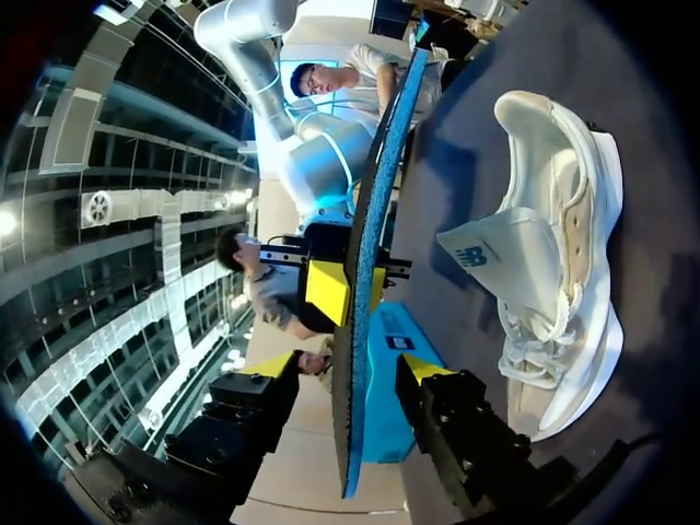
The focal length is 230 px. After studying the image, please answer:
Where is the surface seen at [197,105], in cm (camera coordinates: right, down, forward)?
(-325.8, -350.2, 325.7)

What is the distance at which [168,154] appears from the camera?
339.9cm

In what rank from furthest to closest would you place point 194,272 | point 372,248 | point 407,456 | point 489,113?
point 194,272 > point 407,456 > point 489,113 > point 372,248

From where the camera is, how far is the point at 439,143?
521 mm

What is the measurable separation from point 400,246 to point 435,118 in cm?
46.0

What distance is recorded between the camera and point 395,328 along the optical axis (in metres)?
0.52

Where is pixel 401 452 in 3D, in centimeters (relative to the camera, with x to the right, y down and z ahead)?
(12.4, 42.5, 39.7)

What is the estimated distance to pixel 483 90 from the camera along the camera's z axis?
0.924 ft

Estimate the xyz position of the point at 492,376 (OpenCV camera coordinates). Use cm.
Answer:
(19.2, 14.5, 23.9)

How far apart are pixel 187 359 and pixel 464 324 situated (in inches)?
249.65

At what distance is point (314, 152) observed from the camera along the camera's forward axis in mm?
313

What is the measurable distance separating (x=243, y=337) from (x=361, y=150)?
7.23 meters

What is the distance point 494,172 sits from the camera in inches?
11.36

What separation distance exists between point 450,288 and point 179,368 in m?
6.25

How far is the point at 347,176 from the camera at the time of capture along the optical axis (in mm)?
333

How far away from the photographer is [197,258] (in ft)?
16.64

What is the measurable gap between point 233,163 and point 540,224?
7.07 meters

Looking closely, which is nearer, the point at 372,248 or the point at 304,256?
the point at 372,248

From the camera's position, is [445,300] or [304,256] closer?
[304,256]

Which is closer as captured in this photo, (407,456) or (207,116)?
(407,456)

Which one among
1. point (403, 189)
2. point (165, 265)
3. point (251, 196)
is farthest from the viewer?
point (251, 196)

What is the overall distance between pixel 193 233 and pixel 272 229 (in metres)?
3.89

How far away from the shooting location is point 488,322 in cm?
27.9
